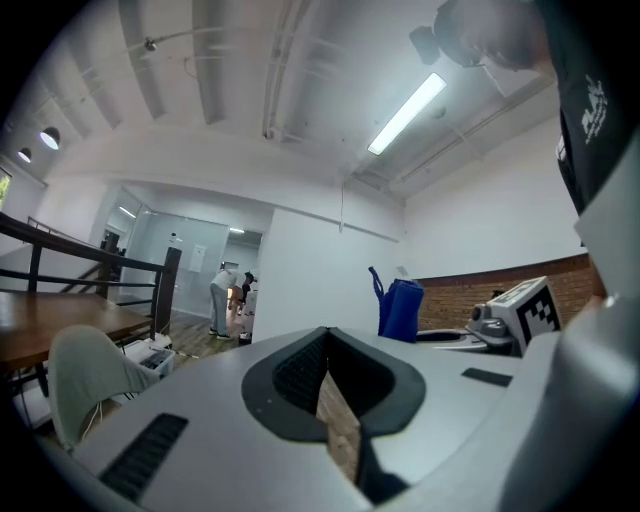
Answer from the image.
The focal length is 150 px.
### Is it the surface at column 185, row 259 or the surface at column 439, row 157 that's farther from the camera?
surface at column 185, row 259

### Depth to the surface at column 333, row 142, please. Give it in metres. Leave out the unit.
2.17

### Range to the surface at column 397, row 213 (metres)? Leave out the unit.
2.81

